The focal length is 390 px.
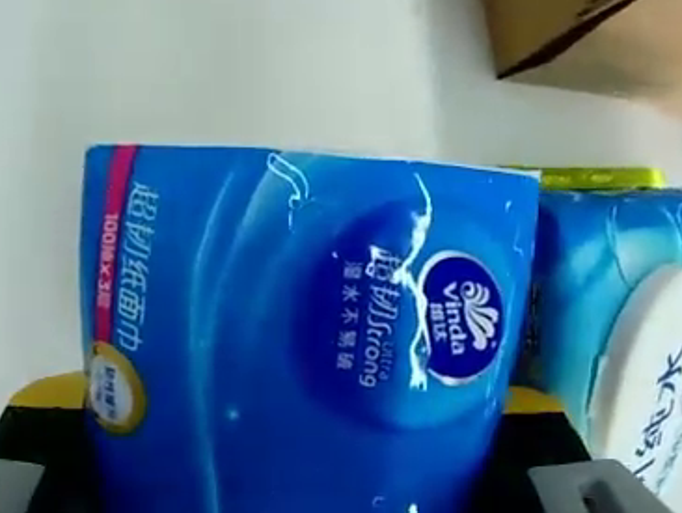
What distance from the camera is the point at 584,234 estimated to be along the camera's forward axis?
3.26 inches

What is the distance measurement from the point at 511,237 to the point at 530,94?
0.363ft

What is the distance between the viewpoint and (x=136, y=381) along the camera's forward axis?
5.9 centimetres

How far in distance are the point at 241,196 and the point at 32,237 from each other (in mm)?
109

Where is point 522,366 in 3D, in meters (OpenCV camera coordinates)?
(0.050, 0.031, 0.097)

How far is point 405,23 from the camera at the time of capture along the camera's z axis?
0.129 meters

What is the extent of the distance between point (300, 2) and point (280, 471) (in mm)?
142

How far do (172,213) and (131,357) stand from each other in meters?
0.026

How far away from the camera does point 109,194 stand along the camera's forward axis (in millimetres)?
57

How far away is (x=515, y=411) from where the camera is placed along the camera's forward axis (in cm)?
8.5

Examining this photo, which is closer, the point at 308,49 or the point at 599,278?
the point at 599,278

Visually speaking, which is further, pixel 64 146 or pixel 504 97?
pixel 504 97

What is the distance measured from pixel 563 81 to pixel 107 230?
0.159 metres

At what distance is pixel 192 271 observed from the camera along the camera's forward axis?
58 mm

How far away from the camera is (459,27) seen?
13.3cm

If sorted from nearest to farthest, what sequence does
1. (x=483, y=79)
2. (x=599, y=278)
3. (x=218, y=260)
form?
1. (x=218, y=260)
2. (x=599, y=278)
3. (x=483, y=79)

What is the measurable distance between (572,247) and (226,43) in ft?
0.406

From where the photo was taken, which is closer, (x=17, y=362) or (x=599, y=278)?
(x=599, y=278)

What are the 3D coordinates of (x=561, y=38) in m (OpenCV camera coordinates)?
(0.068, -0.059, 0.089)

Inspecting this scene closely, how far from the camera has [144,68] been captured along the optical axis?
113 millimetres

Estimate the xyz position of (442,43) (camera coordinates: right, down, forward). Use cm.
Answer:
(4.2, -7.9, 13.2)

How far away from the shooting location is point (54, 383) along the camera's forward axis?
0.249 feet

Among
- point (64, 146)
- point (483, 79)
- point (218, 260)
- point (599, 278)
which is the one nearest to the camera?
point (218, 260)
